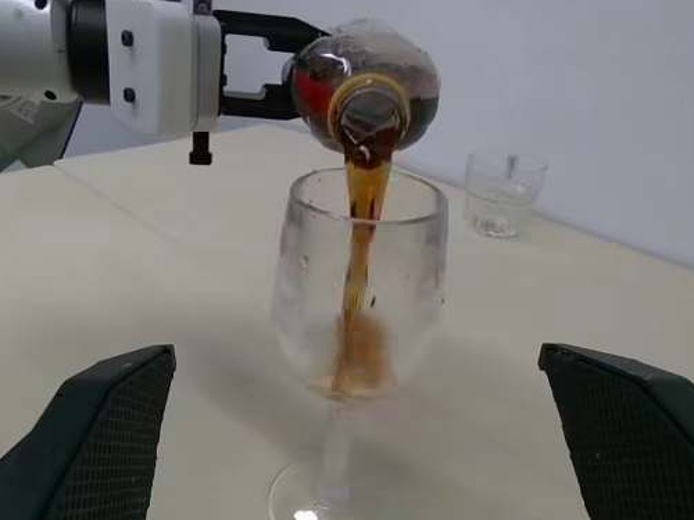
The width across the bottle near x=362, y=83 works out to 5.2 centimetres.
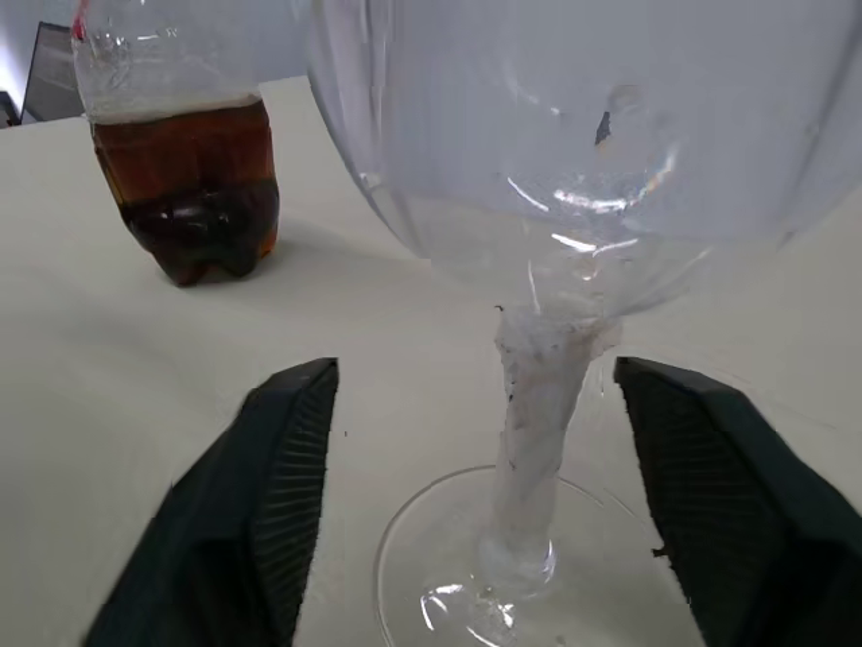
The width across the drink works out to 7.0 centimetres.
